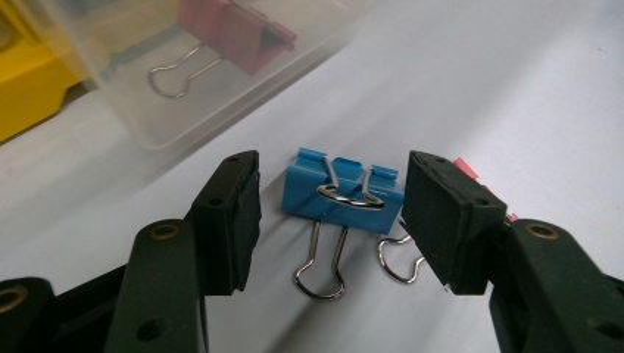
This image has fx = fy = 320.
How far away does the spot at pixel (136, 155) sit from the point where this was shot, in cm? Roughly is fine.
13 centimeters.

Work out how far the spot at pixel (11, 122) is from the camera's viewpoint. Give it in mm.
127 millimeters.

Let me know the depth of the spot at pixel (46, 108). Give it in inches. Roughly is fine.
5 inches.

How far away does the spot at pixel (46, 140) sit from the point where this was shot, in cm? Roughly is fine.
13 centimeters.

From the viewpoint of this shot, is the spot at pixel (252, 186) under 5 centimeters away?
No.

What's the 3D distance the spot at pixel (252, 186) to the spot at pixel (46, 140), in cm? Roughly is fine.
11 centimeters.

